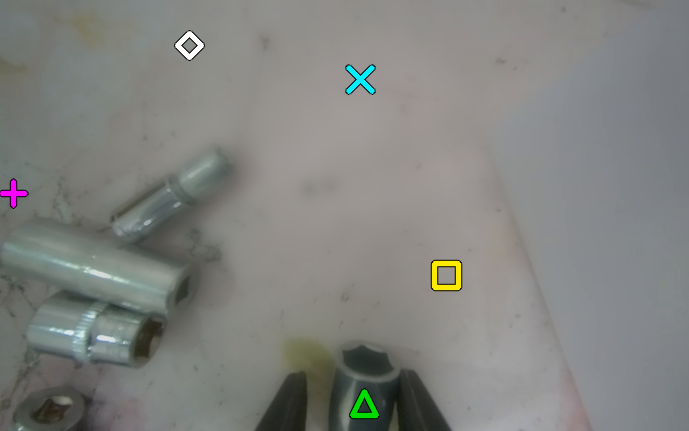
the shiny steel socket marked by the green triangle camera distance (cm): 8
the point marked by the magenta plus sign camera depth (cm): 10
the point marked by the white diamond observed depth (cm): 9
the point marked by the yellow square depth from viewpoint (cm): 10
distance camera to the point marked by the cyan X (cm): 9
